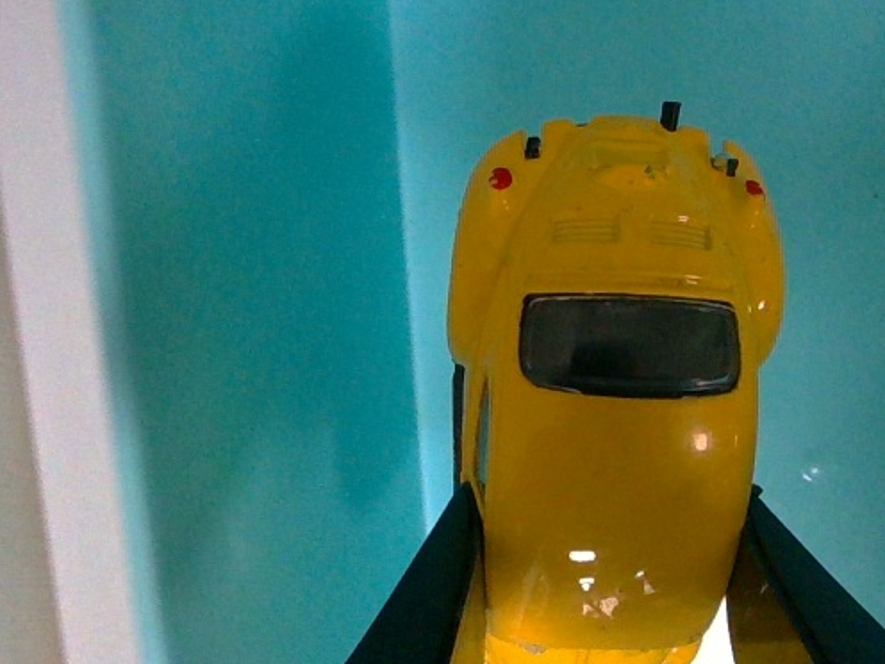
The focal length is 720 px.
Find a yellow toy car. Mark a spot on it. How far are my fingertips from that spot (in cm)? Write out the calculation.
Where the fingertips would meet: at (588, 496), depth ≈ 10.2 cm
Yellow toy car: at (616, 307), depth ≈ 8.4 cm
Ahead = object depth - fingertip depth = 8.4 - 10.2 = -1.8 cm
Right of the fingertips ≈ 0.2 cm
Down from the fingertips ≈ -2.6 cm
Distance = √(ahead² + right² + down²) = √((-1.8)² + 0.2² + (-2.6)²) = 3.2 cm
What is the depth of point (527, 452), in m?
0.084
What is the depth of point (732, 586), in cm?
8.7
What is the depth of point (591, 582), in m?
0.086
